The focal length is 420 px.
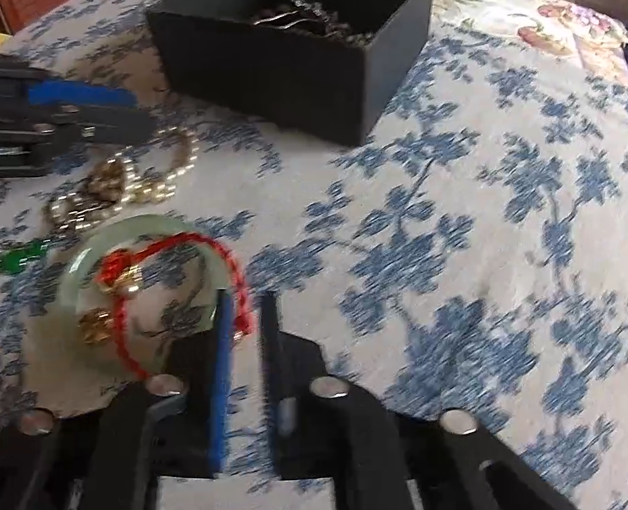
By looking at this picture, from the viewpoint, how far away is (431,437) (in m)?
0.077

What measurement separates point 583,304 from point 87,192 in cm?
23.5

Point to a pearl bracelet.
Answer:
(139, 185)

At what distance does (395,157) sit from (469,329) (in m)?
0.091

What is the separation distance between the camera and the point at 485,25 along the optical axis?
86.7cm

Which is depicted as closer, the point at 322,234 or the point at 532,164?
the point at 322,234

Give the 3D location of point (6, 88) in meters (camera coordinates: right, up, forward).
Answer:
(-0.156, 0.083, 0.158)

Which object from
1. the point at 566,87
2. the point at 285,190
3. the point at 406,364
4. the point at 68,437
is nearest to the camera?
the point at 68,437

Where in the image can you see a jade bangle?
(79, 275)

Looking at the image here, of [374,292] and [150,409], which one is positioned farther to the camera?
[374,292]

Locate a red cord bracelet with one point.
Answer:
(180, 246)

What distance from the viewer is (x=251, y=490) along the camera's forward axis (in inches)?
4.61

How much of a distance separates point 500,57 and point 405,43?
10.0 cm

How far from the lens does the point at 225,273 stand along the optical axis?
16.1 cm

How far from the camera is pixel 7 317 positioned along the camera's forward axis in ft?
0.477

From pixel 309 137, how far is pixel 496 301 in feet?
0.389

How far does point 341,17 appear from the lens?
255 millimetres

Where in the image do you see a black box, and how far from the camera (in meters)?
[275,70], 0.179 meters

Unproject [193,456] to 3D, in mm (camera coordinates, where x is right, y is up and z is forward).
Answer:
(-20, -38, 68)

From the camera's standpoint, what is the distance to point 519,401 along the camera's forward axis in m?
0.131

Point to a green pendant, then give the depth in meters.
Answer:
(17,263), 0.159 meters

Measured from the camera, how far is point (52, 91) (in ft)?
0.541
